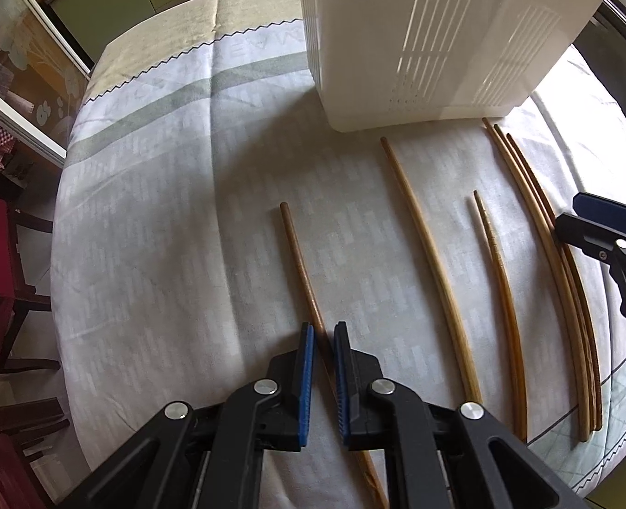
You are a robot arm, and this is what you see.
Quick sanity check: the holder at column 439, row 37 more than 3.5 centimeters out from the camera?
yes

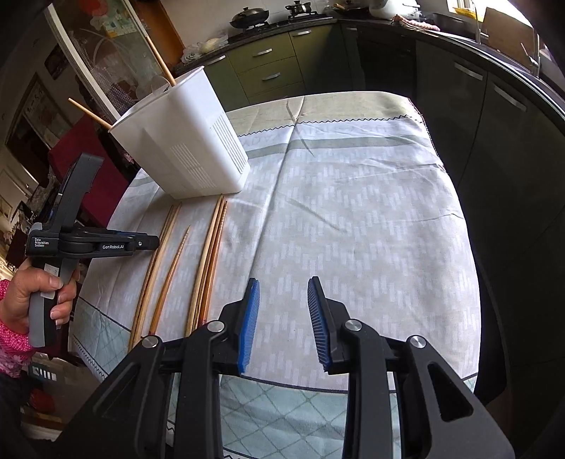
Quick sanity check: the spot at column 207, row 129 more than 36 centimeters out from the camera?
no

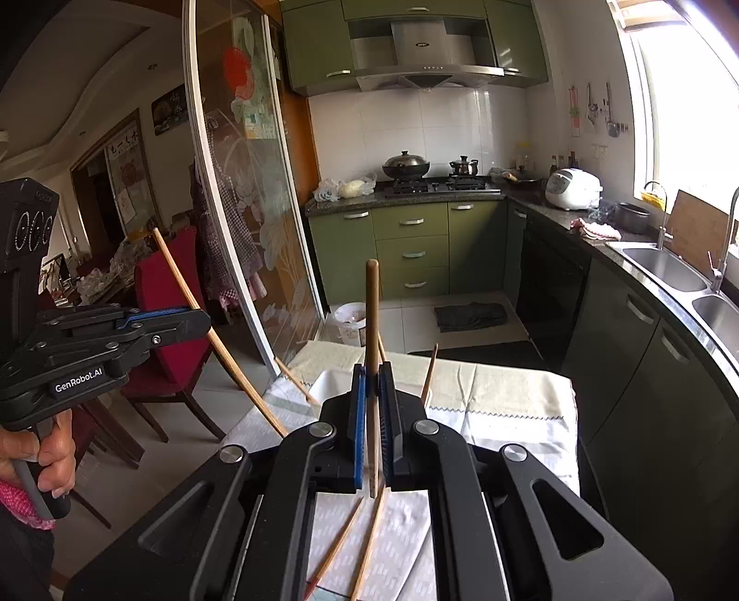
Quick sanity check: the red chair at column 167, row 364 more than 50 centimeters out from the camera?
yes

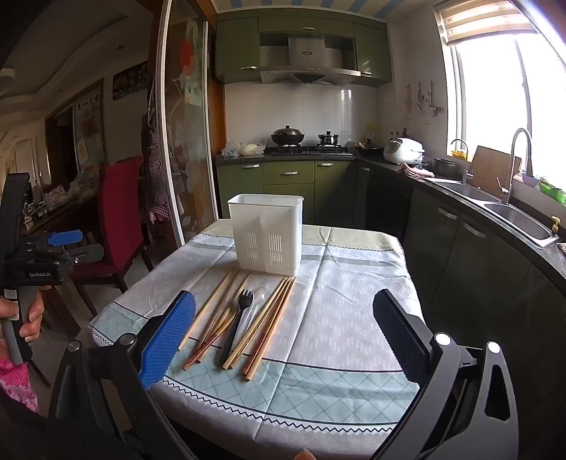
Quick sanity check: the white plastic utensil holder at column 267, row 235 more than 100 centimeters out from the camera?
no

